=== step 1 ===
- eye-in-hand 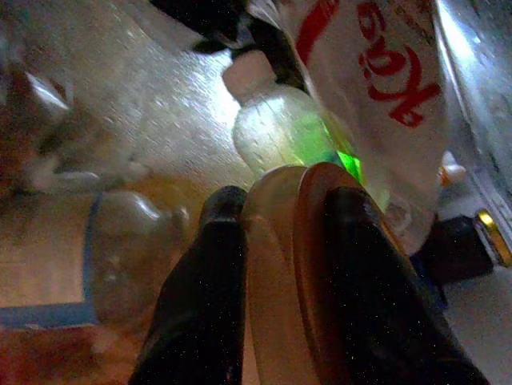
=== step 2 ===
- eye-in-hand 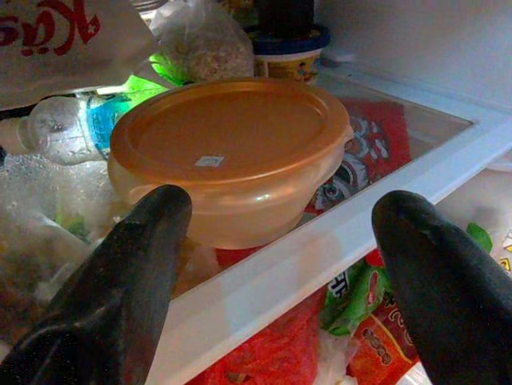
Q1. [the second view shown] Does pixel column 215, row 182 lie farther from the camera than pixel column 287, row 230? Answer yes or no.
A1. no

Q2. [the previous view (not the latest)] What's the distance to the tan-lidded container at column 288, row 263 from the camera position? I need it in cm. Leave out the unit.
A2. 7.4

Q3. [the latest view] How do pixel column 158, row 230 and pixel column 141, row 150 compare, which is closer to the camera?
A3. pixel column 158, row 230

